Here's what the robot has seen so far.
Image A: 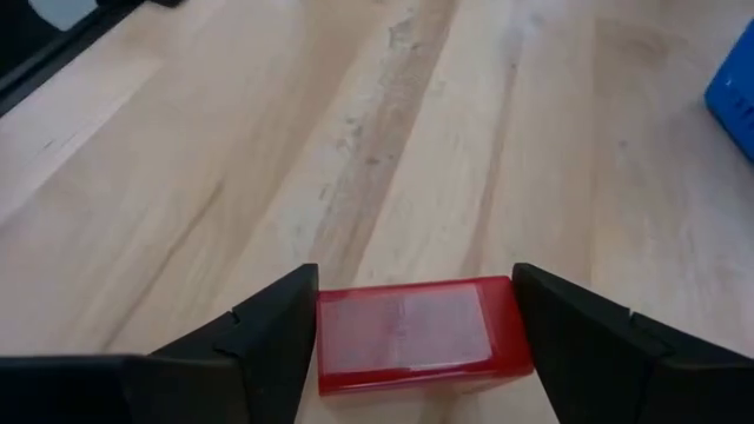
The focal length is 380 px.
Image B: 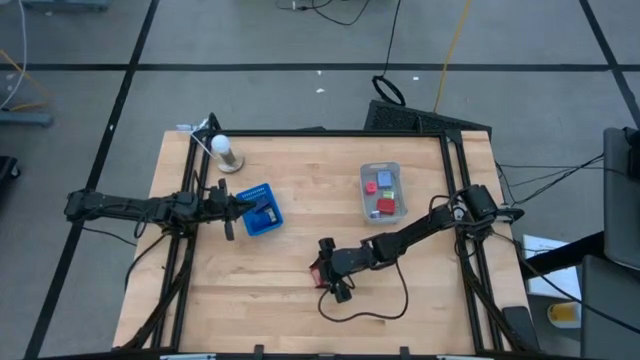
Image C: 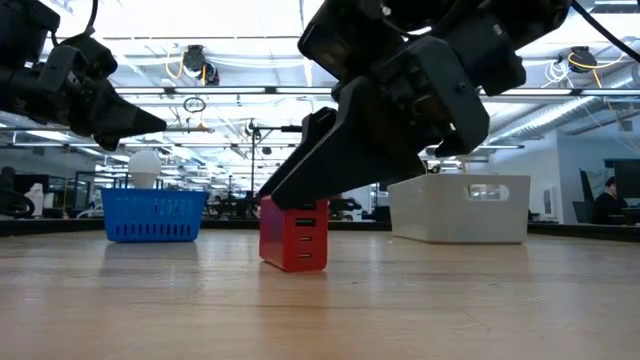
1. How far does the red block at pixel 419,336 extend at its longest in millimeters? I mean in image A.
51 millimeters.
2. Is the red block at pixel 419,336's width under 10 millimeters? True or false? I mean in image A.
False.
